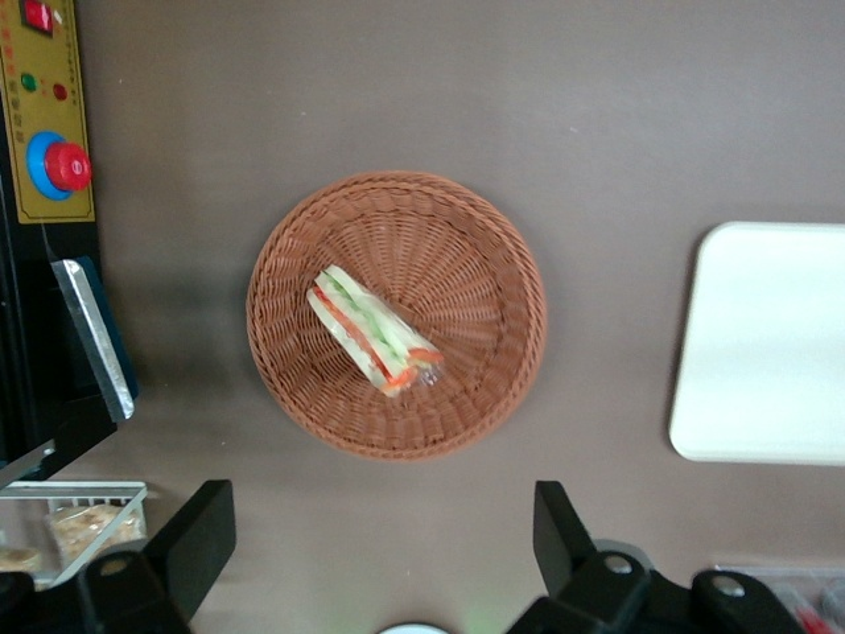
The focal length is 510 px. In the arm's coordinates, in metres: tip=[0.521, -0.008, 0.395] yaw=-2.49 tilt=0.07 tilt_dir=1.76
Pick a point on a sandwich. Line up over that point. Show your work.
Sandwich: pixel (372, 332)
Going straight down, the gripper lands at: (423, 291)
Error right in the image ~ -0.043 m
Error up in the image ~ -0.022 m
Image right, in the arm's axes = (cos(yaw), sin(yaw)) = (cos(-2.49), sin(-2.49)) = (-0.795, -0.606)
Image up, in the arm's axes = (-sin(yaw), cos(yaw)) = (0.606, -0.795)
Move = error right * image right + error up * image up = -0.043 * (-0.795, -0.606) + (-0.022) * (0.606, -0.795) = (0.021, 0.044) m
New position = tip + move = (0.521, -0.008) + (0.021, 0.044) = (0.542, 0.036) m
Distance to move = sqrt(0.021**2 + 0.044**2) = 0.049 m
Already lined up (within 0.02 m)? 0.049 >= 0.02, so no
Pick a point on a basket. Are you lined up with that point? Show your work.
Basket: pixel (461, 263)
Going straight down, the gripper lands at: (423, 291)
Error right in the image ~ 0.038 m
Error up in the image ~ 0.029 m
Image right, in the arm's axes = (cos(yaw), sin(yaw)) = (cos(-2.49), sin(-2.49)) = (-0.795, -0.606)
Image up, in the arm's axes = (-sin(yaw), cos(yaw)) = (0.606, -0.795)
Move = error right * image right + error up * image up = 0.038 * (-0.795, -0.606) + 0.029 * (0.606, -0.795) = (-0.013, -0.046) m
New position = tip + move = (0.521, -0.008) + (-0.013, -0.046) = (0.508, -0.054) m
Distance to move = sqrt((-0.013)**2 + (-0.046)**2) = 0.048 m
Lined up (within 0.02 m)? 0.048 >= 0.02, so no
